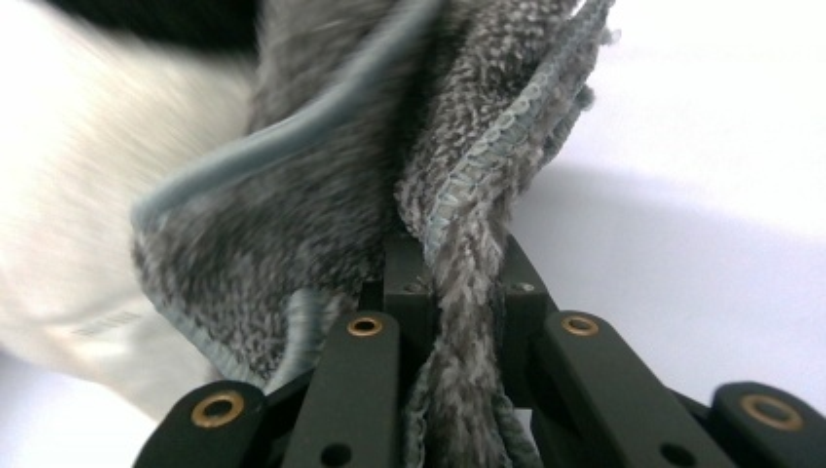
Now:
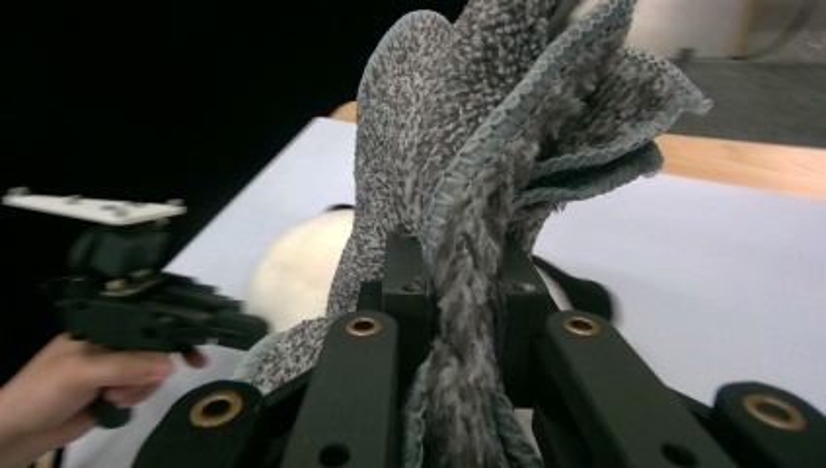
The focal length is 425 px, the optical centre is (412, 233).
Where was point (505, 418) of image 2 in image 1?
on the gripper
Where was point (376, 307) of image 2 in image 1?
on the gripper
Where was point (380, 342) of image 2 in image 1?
on the gripper
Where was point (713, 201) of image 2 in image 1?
out of view
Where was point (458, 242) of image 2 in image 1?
moved
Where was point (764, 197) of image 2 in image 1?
out of view
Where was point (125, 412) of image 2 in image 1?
out of view
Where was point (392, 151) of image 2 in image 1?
moved
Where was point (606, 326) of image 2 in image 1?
on the gripper
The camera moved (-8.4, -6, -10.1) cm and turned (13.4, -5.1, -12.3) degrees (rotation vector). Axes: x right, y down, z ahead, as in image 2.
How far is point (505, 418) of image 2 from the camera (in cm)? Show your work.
In image 1: it moves with the camera, so can't triangulate
Estimated depth ~ 7.4 cm
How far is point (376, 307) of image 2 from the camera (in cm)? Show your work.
In image 1: it moves with the camera, so can't triangulate
Estimated depth ~ 8.6 cm
